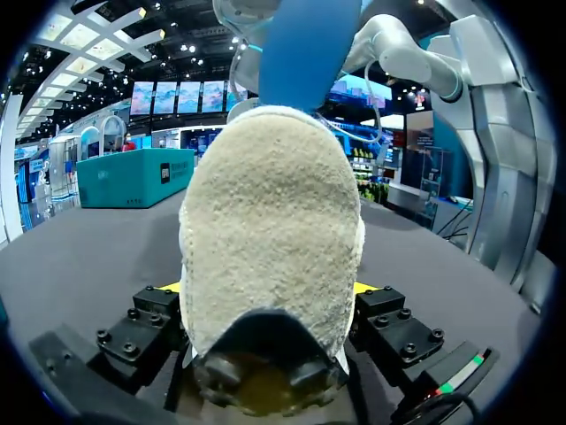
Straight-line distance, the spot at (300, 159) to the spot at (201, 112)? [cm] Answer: Around 556.3 centimeters, point to point.
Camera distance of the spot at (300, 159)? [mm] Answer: Roughly 58 millimeters.
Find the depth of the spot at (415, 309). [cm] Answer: 11.5 centimeters, roughly.
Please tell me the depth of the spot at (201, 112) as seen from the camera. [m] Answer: Its depth is about 4.383 meters.
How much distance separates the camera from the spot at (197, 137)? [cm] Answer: The spot at (197, 137) sits about 451.8 centimeters away.
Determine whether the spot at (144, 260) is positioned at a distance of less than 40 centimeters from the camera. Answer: Yes
